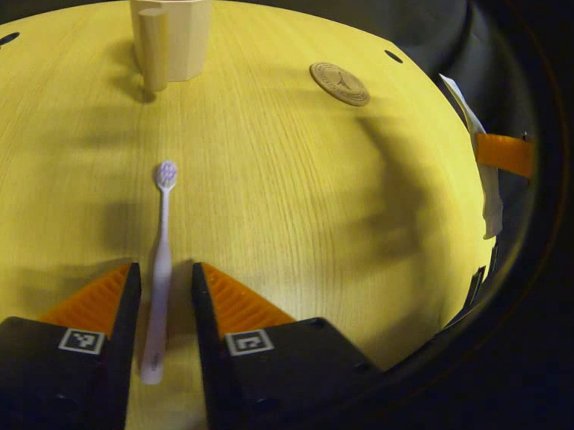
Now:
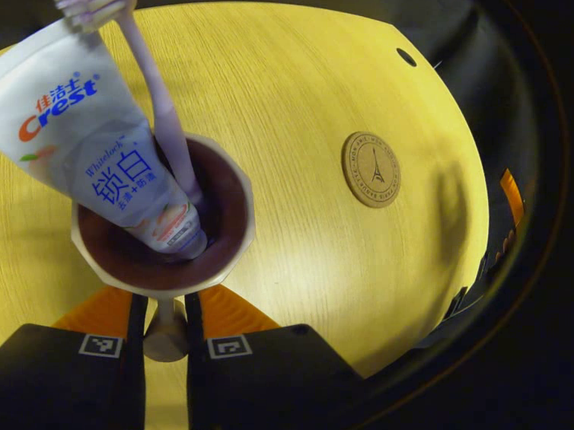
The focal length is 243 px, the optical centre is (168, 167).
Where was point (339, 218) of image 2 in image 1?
[308, 95]
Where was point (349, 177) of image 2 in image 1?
[316, 77]
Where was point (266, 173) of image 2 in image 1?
[245, 60]
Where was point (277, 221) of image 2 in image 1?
[251, 80]
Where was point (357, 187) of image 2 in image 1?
[324, 83]
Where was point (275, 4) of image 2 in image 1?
[280, 8]
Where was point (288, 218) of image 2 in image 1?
[261, 81]
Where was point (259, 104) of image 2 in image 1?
[249, 38]
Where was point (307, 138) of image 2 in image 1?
[280, 55]
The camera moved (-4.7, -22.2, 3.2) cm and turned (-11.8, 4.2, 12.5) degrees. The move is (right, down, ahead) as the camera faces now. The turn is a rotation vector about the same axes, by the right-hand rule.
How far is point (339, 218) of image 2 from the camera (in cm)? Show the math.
Match in image 1: (308, 95)
Lens distortion: too large to triangulate
Depth ≈ 18.2 cm
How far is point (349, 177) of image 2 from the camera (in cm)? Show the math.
Match in image 1: (316, 77)
Lens distortion: too large to triangulate
Depth ≈ 19.1 cm
